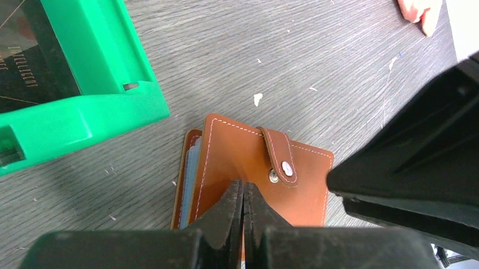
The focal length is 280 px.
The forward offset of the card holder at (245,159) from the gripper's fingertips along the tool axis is 1.4 cm.
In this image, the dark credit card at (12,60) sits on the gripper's left.
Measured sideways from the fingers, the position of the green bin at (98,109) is 3.1 cm left.
